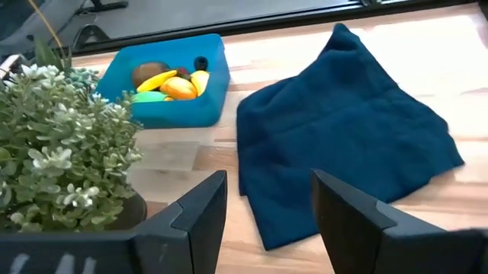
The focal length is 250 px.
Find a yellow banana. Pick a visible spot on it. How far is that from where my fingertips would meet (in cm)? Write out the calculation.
Where the fingertips would meet: at (273, 179), depth ≈ 10.9 cm
Yellow banana: at (156, 81), depth ≈ 37.7 cm
Ahead = object depth - fingertip depth = 37.7 - 10.9 = 26.8 cm
Right of the fingertips ≈ -15.2 cm
Down from the fingertips ≈ -10.4 cm
Distance = √(ahead² + right² + down²) = √(26.8² + (-15.2)² + (-10.4)²) = 32.5 cm
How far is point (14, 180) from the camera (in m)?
0.15
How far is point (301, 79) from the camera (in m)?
0.32
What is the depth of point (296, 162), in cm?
28.1
